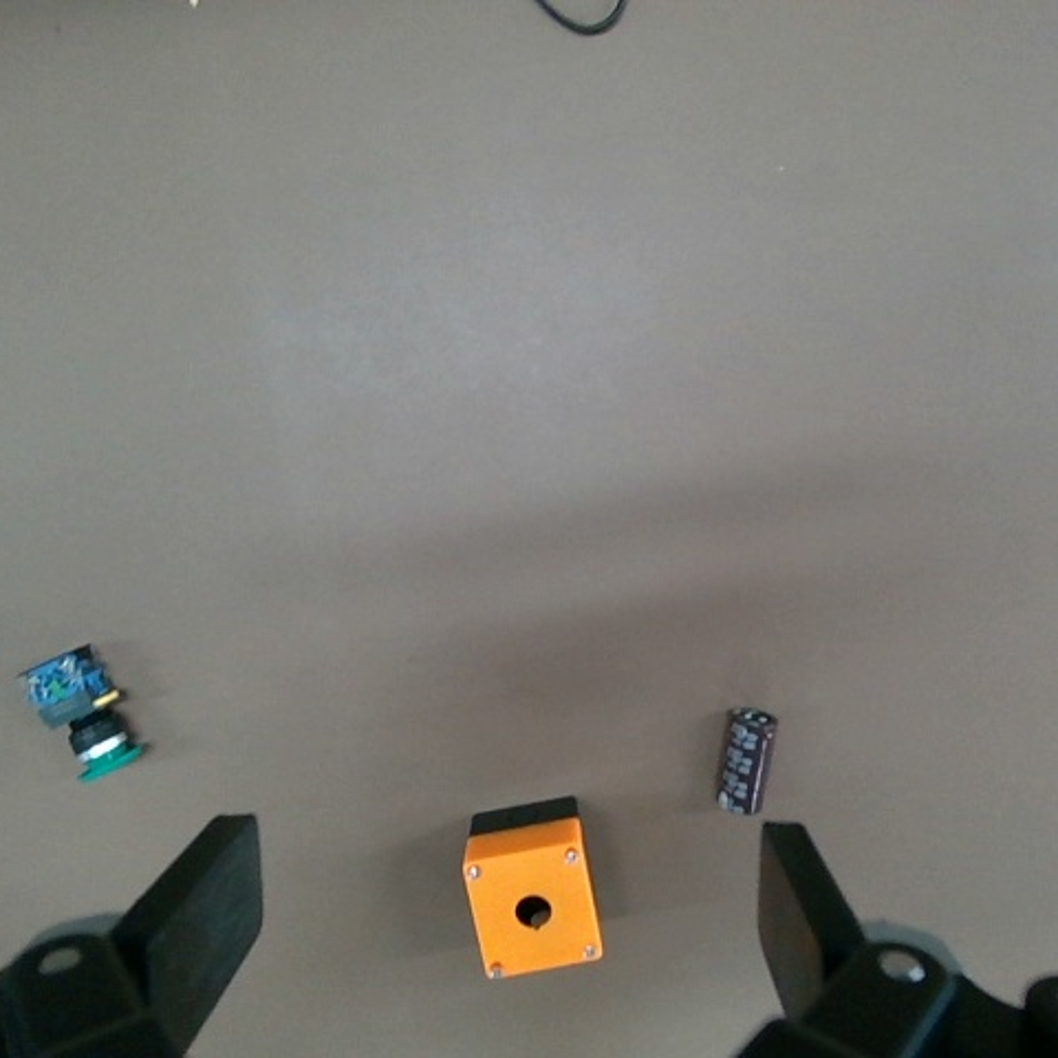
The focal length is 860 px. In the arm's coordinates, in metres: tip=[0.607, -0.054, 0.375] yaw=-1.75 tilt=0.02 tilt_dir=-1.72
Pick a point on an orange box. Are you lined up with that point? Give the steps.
Orange box: at (532, 893)
Going straight down, the gripper lands at: (537, 558)
Gap right in the picture ~ -0.006 m
Gap up in the picture ~ -0.194 m
Picture right, in the arm's axes = (cos(yaw), sin(yaw)) = (cos(-1.75), sin(-1.75)) = (-0.178, -0.984)
Picture up, in the arm's axes = (-sin(yaw), cos(yaw)) = (0.984, -0.178)
Move = gap right * picture right + gap up * picture up = -0.006 * (-0.178, -0.984) + (-0.194) * (0.984, -0.178) = (-0.190, 0.040) m
Goal = tip + move = (0.607, -0.054) + (-0.190, 0.040) = (0.417, -0.014) m
Distance to move = sqrt((-0.190)**2 + 0.040**2) = 0.194 m
Lined up (within 0.02 m)? 0.194 >= 0.02, so no
